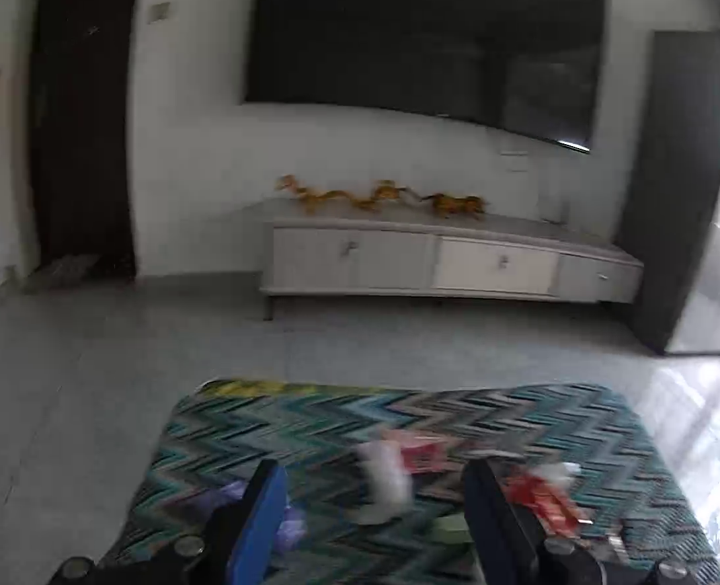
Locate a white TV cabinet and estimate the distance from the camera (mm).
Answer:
(446,258), 1548 mm

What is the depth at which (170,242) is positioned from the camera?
1.601 metres

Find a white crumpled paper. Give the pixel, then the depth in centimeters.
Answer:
(383, 484), 30.5 centimeters

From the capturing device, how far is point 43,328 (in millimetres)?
1351

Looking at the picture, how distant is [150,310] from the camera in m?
1.541

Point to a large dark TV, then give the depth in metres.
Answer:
(424,35), 1.359 metres

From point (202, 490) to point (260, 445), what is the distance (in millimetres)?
76

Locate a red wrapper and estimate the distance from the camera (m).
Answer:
(542, 498), 0.250 m

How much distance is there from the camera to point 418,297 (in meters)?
1.819

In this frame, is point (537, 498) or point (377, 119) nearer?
point (537, 498)

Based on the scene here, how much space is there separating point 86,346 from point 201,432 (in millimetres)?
1245

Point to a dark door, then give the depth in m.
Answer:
(81, 113), 1.715 m

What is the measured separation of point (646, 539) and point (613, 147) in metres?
2.049

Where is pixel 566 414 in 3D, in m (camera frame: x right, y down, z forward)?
(0.255, 0.143, 0.436)

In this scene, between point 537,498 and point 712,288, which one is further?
point 712,288

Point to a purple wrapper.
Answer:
(290, 525)

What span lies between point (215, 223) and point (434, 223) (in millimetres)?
875

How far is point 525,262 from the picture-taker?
63.17 inches

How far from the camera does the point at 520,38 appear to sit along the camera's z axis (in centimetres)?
139.4

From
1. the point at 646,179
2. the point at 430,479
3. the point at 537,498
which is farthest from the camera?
the point at 646,179

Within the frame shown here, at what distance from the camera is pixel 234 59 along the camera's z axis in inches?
52.37

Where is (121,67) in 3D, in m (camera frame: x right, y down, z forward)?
(-1.260, -1.273, 1.664)

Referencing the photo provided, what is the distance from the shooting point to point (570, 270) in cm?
165.2
